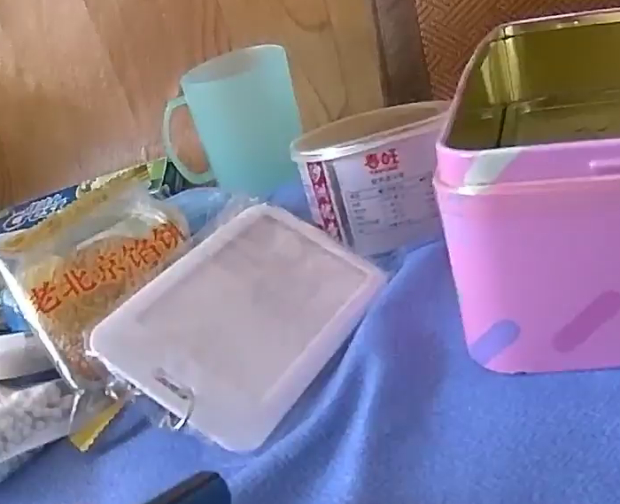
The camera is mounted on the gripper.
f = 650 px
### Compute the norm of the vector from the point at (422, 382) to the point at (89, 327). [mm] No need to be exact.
124 mm

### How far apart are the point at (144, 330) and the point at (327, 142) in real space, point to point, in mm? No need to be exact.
134 mm

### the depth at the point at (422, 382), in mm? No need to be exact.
189 mm

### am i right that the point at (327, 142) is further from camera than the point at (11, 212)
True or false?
false

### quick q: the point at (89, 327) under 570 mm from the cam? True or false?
true

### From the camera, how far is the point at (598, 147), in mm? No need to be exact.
149 mm

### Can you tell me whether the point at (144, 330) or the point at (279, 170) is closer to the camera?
the point at (144, 330)

